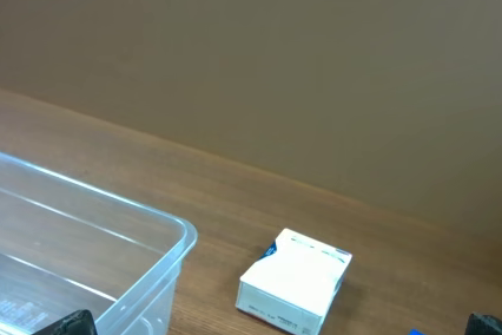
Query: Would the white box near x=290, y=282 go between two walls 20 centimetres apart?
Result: yes
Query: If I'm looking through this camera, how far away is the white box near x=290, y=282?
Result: It's 35 centimetres away.
